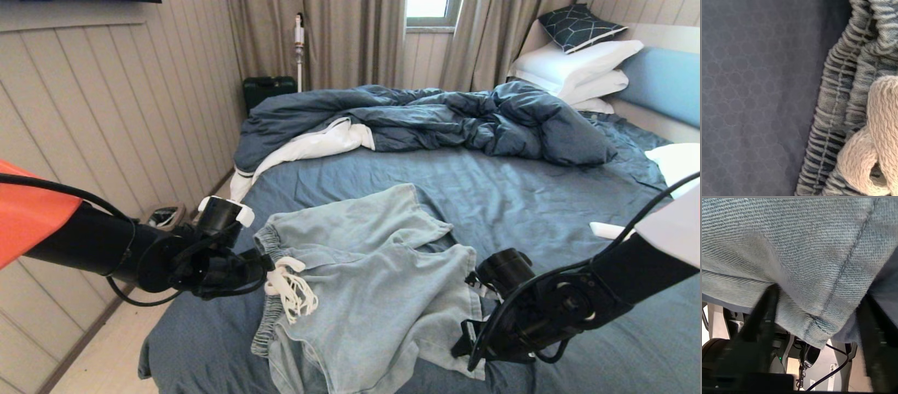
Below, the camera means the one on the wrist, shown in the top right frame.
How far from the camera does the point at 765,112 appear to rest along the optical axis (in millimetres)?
180

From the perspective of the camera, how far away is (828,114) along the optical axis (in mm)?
183

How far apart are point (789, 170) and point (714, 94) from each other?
0.068m

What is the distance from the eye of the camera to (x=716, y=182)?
184 millimetres

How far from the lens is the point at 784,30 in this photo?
0.578 ft

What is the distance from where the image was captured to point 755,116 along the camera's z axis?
178mm

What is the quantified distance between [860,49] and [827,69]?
0.023 meters

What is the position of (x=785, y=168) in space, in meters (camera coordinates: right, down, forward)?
(-0.010, 0.045, 0.191)

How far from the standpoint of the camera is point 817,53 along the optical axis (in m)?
0.183

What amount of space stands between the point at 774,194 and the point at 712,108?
0.233ft

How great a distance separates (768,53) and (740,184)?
0.084 meters

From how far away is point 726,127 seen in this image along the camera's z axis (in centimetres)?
17.5

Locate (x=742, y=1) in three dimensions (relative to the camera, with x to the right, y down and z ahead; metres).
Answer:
(-0.031, -0.052, 0.168)

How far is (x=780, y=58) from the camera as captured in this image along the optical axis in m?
0.177

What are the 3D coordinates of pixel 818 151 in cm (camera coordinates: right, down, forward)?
(1.1, 3.2, 18.2)

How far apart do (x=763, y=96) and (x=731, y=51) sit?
0.031 metres

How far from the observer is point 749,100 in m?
0.176
